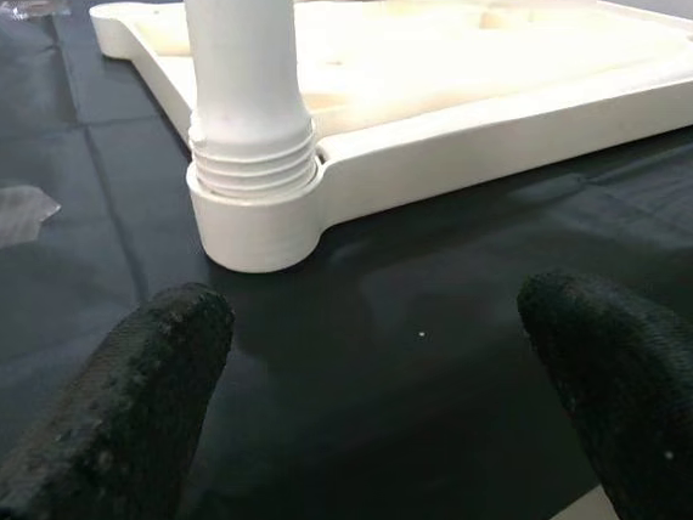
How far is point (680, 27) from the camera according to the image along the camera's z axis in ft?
1.354

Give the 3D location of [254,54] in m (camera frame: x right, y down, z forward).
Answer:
(-0.029, -0.065, 0.156)

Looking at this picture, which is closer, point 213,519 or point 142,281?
point 213,519

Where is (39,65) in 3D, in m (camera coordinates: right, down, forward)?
(-0.254, -0.161, 0.404)

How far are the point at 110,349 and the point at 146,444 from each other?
0.56 inches

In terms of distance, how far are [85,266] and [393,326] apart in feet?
0.427

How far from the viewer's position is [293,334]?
0.593 ft

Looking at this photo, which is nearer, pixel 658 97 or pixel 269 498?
pixel 269 498

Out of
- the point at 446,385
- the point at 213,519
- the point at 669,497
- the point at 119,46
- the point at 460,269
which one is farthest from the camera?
the point at 119,46

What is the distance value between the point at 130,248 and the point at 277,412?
0.354 ft

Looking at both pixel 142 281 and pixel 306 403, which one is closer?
pixel 306 403

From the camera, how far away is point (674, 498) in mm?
60

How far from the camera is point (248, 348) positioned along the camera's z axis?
175 mm

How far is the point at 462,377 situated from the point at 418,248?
0.066 m

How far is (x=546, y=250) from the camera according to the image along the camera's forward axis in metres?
0.225

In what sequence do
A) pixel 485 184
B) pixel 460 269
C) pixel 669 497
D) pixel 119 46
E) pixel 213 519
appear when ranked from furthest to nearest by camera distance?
pixel 119 46 → pixel 485 184 → pixel 460 269 → pixel 213 519 → pixel 669 497

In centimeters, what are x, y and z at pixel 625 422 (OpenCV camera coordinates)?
(3.9, 2.3, 6.9)

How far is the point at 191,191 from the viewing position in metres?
0.188

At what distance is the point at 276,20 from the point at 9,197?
0.590 feet

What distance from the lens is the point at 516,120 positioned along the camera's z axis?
25.1cm

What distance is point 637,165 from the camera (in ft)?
0.973

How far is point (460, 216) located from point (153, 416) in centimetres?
19.9

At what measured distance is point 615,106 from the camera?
284 mm
